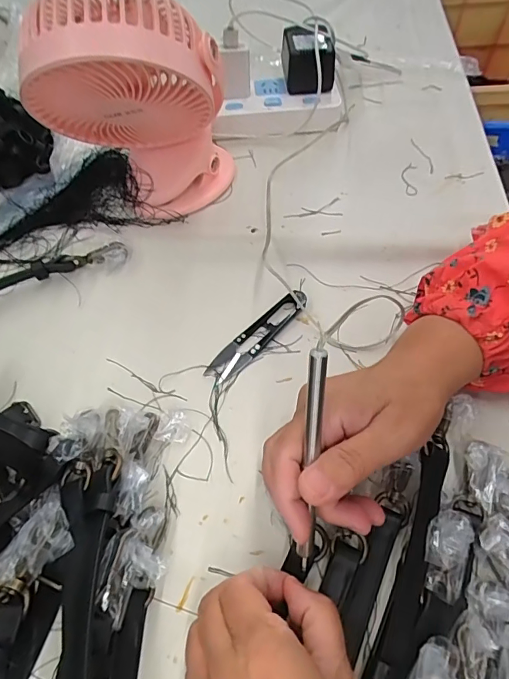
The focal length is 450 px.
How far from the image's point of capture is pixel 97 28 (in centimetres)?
27.4

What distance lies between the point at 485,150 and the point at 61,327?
1.430 feet

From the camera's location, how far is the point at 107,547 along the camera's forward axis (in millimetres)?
264

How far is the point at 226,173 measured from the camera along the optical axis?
44.7 cm

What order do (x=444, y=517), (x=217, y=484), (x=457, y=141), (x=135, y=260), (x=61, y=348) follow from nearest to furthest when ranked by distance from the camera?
(x=444, y=517) < (x=217, y=484) < (x=61, y=348) < (x=135, y=260) < (x=457, y=141)

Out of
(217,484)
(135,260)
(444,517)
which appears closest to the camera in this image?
(444,517)

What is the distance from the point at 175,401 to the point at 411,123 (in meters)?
0.39

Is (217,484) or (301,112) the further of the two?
(301,112)

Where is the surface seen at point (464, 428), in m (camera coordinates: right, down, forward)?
(0.147, 0.062, 0.317)

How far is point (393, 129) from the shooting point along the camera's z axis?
0.48 metres

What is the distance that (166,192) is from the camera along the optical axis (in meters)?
0.42

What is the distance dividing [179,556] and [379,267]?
27.5cm

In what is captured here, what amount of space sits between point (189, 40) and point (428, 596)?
0.38 metres

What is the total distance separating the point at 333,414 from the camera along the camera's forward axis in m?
0.24

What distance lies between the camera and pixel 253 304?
37.8cm

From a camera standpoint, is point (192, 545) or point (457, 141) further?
point (457, 141)

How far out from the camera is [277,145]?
48.2 cm

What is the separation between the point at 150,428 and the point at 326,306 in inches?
6.79

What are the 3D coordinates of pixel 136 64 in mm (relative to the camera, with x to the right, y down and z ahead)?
(-74, -172, 284)

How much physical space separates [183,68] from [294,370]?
0.730ft

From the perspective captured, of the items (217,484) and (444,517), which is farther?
(217,484)

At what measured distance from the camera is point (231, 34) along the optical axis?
428 mm

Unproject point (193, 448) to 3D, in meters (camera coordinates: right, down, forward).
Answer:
(-0.043, 0.077, 0.320)
